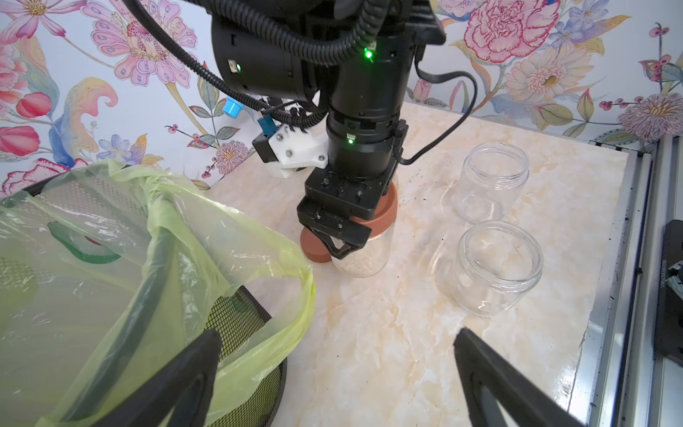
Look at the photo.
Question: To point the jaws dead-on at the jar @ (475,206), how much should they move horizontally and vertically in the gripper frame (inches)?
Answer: right: 9.5 inches, down: 4.0 inches

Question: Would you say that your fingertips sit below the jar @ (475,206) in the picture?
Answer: yes

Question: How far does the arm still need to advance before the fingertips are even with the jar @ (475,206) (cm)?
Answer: 31.5 centimeters

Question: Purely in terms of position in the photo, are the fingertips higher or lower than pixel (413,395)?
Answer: higher

